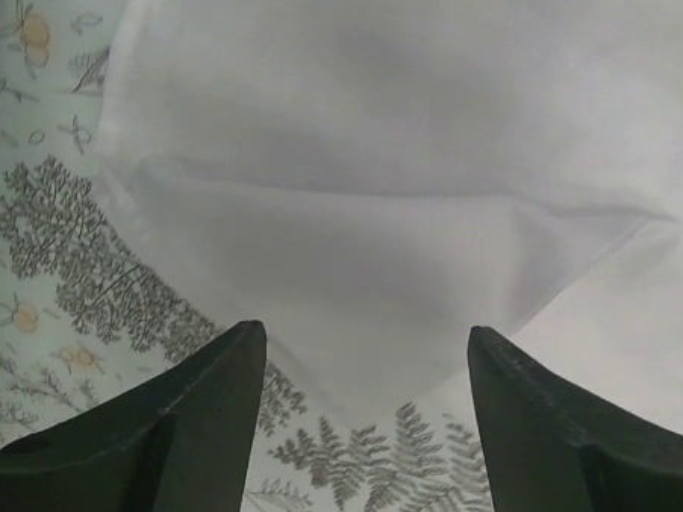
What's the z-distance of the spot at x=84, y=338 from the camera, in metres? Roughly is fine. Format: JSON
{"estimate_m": 0.25}
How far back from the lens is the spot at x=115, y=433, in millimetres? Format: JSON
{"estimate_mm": 80}
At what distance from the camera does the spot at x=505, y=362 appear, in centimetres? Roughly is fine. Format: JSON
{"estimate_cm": 11}
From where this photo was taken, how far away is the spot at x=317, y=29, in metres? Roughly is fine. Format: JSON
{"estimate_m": 0.18}
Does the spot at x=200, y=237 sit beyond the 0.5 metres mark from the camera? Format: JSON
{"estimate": false}
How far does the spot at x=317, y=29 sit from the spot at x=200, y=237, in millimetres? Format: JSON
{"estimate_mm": 86}
